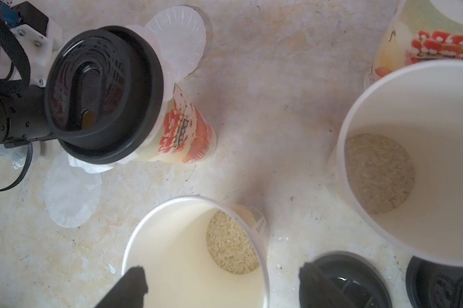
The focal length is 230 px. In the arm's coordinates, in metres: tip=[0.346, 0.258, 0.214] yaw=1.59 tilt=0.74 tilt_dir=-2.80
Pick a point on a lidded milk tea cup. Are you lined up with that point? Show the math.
Lidded milk tea cup: pixel (183, 130)
Spot straight below the gripper: (266, 237)
Gap right in the picture ~ -0.058 m
Gap up in the picture ~ 0.094 m
Picture right, in the arm's axes = (cos(yaw), sin(yaw)) = (cos(1.59), sin(1.59)) = (-0.019, 1.000)
Picture up, in the arm's axes = (-sin(yaw), cos(yaw)) = (-1.000, -0.019)
Move = gap right * picture right + gap up * picture up = -0.058 * (-0.019, 1.000) + 0.094 * (-1.000, -0.019) = (-0.093, -0.060) m
Target = tip + move = (0.346, 0.258) + (-0.093, -0.060) = (0.253, 0.198) m
Distance to move = sqrt((-0.093)**2 + (-0.060)**2) = 0.111 m
Lined up (within 0.02 m)? 0.111 >= 0.02, so no
